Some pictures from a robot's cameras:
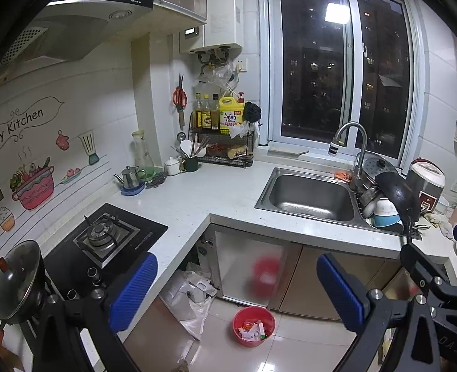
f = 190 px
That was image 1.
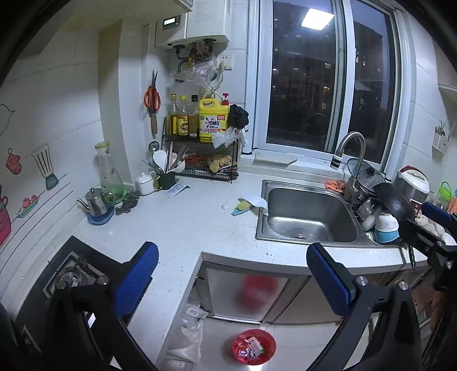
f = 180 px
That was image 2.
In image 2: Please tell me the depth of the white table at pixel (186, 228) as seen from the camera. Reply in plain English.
Relative to the camera, the white table at pixel (186, 228) sits at a depth of 567 millimetres.
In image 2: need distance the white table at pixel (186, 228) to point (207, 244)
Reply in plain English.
Going straight from the white table at pixel (186, 228) to point (207, 244) covers 103 millimetres.
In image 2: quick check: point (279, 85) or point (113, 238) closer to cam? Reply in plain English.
From the camera's viewpoint, the closer of point (279, 85) and point (113, 238) is point (113, 238).
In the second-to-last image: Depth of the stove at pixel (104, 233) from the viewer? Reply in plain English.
The distance between the lens and the stove at pixel (104, 233) is 546 millimetres.
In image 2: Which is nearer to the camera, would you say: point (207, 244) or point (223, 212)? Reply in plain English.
In the depth comparison of point (207, 244) and point (223, 212), the closer one is point (207, 244).
